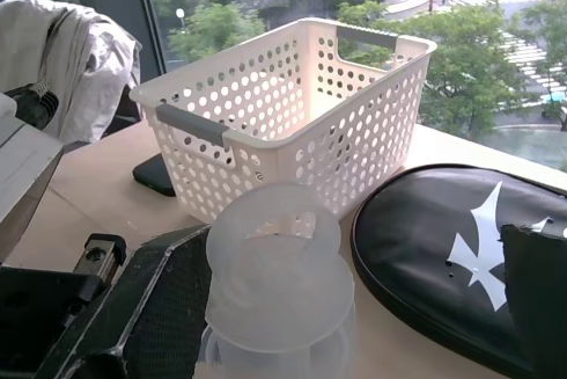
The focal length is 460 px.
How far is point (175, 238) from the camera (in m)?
0.084
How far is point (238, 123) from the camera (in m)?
0.461
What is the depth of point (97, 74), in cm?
78.7
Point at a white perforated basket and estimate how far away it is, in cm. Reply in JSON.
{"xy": [274, 109], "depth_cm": 49.0}
